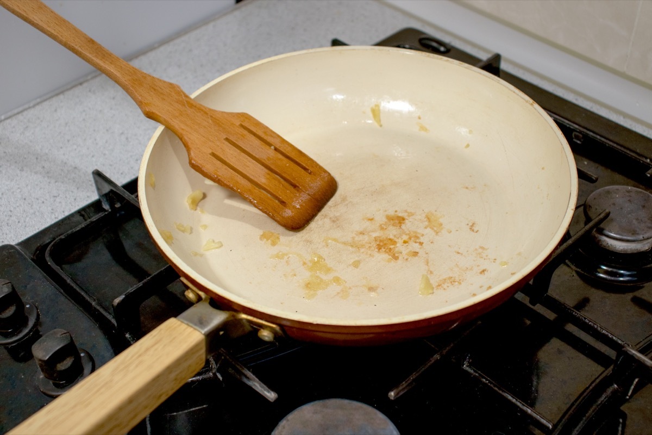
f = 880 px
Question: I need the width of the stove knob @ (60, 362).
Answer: Roughly 3.4 centimeters.

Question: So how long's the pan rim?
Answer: Roughly 22.5 centimeters.

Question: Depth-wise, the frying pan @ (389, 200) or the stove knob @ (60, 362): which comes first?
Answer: The stove knob.

